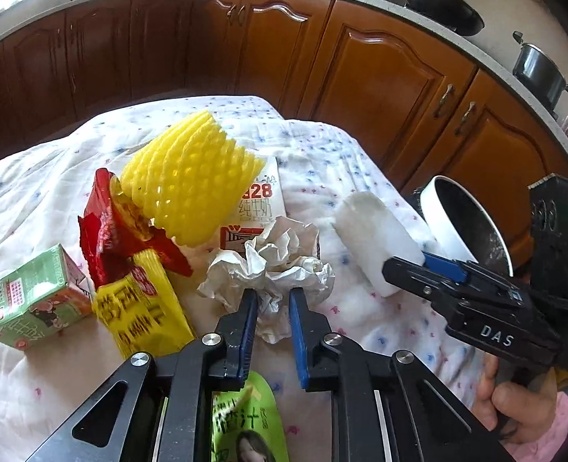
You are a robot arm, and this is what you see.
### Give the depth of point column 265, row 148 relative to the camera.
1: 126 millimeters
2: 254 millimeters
2: 254 millimeters

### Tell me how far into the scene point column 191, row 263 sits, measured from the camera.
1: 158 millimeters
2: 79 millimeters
1: 158 millimeters

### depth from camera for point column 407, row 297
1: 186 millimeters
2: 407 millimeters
1: 186 millimeters

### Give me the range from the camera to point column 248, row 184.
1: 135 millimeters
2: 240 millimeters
1: 135 millimeters

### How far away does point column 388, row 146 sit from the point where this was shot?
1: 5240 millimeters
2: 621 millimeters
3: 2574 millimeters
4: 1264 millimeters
2: 621 millimeters

